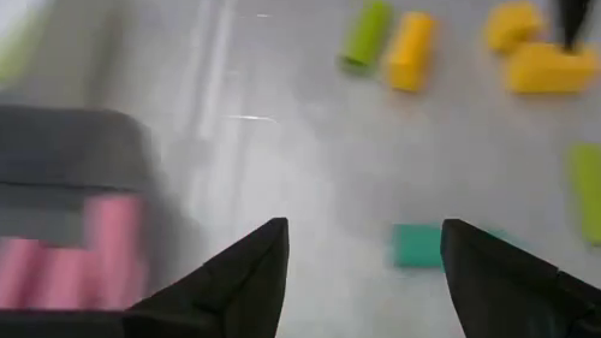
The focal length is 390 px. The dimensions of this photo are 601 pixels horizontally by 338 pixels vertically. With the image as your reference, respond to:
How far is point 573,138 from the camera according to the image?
304 millimetres

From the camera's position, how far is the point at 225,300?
0.209ft

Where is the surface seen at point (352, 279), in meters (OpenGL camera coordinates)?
(0.034, -0.072, -0.251)

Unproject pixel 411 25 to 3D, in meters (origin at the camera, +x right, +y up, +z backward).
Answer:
(0.090, 0.115, -0.310)

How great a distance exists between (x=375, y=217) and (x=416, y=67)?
120 mm

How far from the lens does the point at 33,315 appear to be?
3.9 centimetres

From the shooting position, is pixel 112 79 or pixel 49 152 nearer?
pixel 49 152

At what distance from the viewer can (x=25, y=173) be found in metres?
0.27

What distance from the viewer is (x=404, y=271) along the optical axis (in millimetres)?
254

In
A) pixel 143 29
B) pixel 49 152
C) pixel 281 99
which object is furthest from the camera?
pixel 143 29

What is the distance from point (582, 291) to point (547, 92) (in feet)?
1.04

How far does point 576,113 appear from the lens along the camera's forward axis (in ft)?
1.03

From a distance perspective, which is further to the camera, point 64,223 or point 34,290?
point 64,223

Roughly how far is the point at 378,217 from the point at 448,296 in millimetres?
69

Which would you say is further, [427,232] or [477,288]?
[427,232]

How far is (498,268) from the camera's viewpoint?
2.93 inches

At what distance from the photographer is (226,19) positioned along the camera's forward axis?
1.147 ft

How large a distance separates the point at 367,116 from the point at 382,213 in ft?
0.27

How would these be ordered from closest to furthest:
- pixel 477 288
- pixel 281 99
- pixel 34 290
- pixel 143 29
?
pixel 477 288 → pixel 34 290 → pixel 281 99 → pixel 143 29

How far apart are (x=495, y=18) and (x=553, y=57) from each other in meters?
0.06

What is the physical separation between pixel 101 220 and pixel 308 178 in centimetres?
13.6

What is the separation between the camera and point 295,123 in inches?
11.93

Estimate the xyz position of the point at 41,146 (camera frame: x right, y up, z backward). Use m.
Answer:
(-0.157, 0.014, -0.242)
